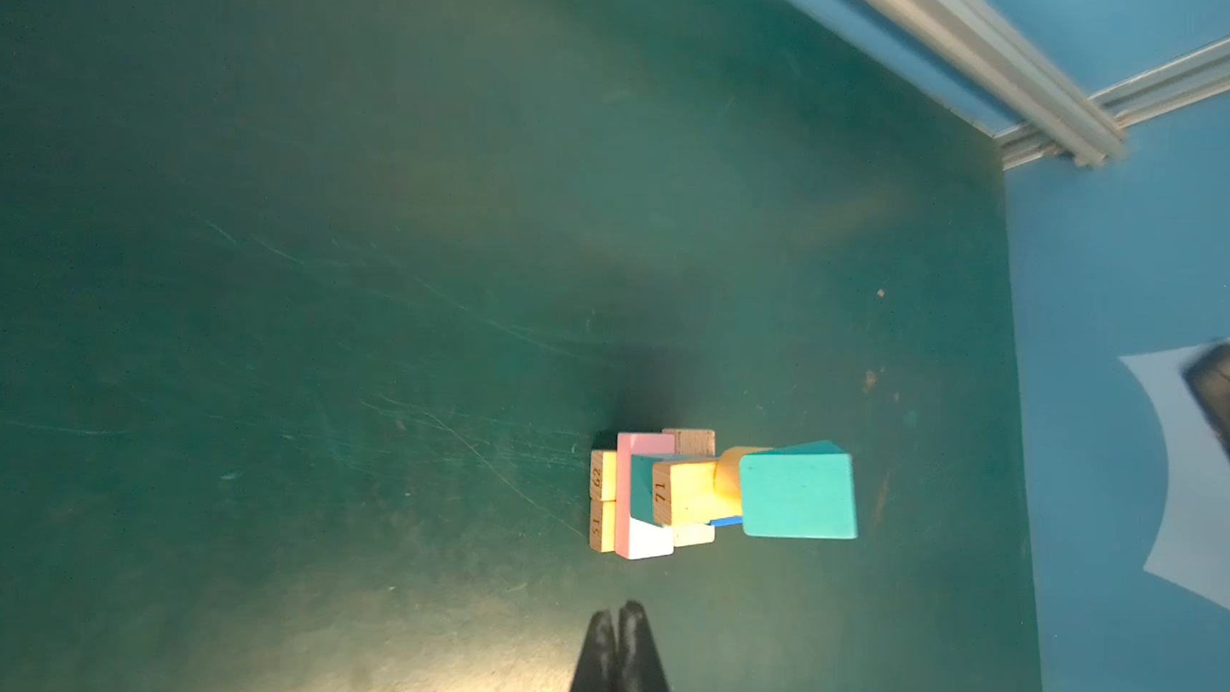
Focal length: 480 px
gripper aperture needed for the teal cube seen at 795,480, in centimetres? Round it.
about 4 centimetres
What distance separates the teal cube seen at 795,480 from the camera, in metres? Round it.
about 0.18 metres
